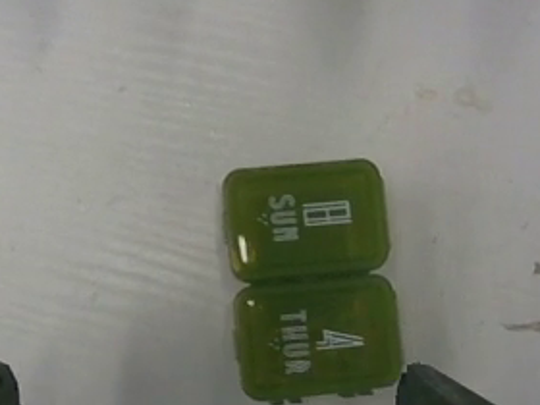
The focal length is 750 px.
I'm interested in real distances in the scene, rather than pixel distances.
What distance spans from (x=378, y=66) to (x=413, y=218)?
45mm

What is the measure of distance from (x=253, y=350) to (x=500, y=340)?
0.08 metres

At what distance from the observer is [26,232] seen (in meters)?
0.20

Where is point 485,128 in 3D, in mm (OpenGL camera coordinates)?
(62, 21, -225)

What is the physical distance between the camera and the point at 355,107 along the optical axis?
222 millimetres

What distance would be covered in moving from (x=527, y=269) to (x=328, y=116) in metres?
0.07

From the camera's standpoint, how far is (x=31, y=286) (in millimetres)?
200

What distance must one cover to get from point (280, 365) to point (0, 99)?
107mm

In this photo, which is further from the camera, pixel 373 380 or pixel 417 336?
pixel 417 336

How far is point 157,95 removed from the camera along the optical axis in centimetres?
21.5

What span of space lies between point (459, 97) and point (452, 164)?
20 millimetres

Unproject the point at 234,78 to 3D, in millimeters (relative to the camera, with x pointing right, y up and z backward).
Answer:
(-10, 35, -218)

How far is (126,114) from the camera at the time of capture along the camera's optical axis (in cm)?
21.2

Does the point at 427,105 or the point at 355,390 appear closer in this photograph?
the point at 355,390

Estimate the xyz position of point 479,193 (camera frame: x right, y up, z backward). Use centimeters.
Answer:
(6.0, 0.2, -22.2)

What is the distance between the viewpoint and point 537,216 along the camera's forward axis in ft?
0.73

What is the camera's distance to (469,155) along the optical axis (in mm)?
223

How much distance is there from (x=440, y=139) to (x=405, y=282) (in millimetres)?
43

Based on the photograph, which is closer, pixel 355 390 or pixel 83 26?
pixel 355 390

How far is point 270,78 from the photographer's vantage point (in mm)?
220

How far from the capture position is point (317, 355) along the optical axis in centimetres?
18.3
